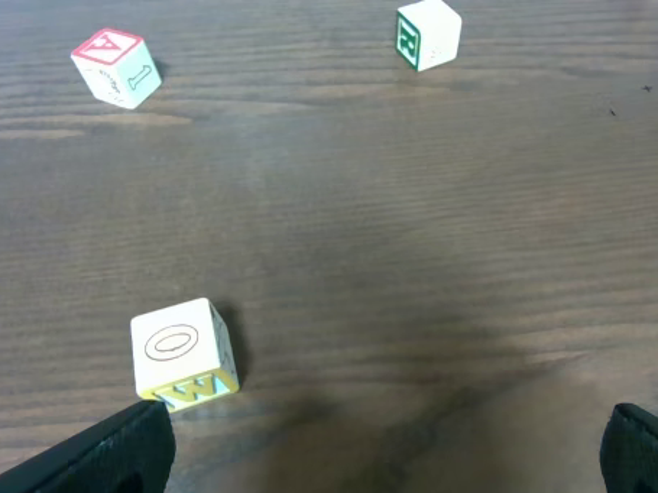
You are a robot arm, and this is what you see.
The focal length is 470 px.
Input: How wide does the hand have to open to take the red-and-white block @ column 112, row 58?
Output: 4.0cm
